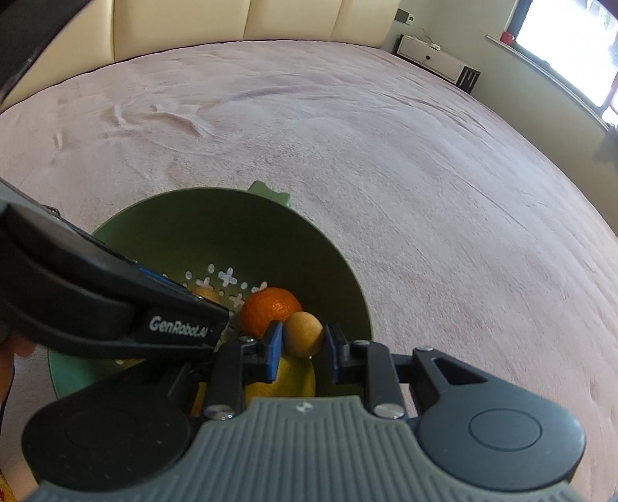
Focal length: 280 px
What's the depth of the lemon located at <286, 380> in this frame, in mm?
Around 141 mm
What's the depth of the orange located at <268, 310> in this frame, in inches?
Around 8 in
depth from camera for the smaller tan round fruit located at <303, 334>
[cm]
Around 14 cm
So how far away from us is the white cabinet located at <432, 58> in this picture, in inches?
Around 52 in
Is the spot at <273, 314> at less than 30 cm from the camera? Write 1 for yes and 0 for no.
1
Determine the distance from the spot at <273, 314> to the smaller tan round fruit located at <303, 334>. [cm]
Around 6 cm
